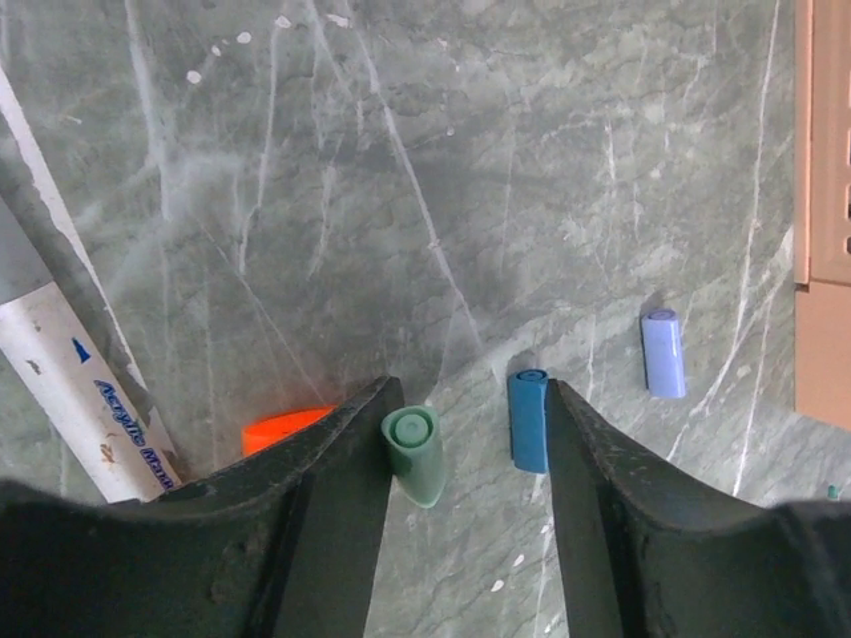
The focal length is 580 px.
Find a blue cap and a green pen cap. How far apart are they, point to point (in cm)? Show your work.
Blue cap: pixel (529, 420), depth: about 17.2 cm
Green pen cap: pixel (412, 455), depth: about 12.6 cm
Offset in the image plane: about 2.8 cm
Depth offset = 17.2 - 12.6 = 4.6 cm
Straight-line distance = sqrt(offset in the image plane^2 + depth offset^2) = sqrt(2.8^2 + 4.6^2) = 5.4 cm
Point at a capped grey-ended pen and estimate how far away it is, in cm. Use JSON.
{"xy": [25, 332], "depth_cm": 10.1}
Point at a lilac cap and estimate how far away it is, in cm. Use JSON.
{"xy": [662, 354], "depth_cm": 19.7}
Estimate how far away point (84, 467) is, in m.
0.113
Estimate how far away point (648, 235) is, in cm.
19.2
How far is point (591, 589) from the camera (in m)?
0.081
